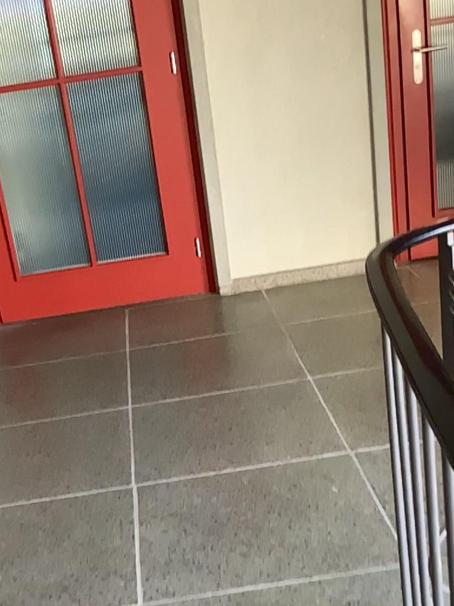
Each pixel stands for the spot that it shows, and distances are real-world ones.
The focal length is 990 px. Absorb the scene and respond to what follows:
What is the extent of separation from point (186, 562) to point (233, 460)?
0.60m

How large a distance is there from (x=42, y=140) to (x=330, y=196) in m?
1.41

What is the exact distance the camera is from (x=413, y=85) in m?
4.87

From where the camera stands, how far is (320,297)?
15.5 ft

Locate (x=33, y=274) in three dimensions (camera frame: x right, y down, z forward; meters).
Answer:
(-0.98, -0.14, 5.00)

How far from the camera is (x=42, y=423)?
3.63 meters

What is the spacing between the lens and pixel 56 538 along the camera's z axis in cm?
278

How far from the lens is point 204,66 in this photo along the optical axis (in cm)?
470

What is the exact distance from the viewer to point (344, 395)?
3.55 metres

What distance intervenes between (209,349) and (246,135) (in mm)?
1159

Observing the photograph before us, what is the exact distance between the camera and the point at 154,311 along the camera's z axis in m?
4.78

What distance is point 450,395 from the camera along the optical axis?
1.33 metres

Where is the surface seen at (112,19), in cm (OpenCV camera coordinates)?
(-53, -129, 467)

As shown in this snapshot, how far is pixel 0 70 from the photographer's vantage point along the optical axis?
470cm

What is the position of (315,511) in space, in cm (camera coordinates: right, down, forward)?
(25, 59, 277)
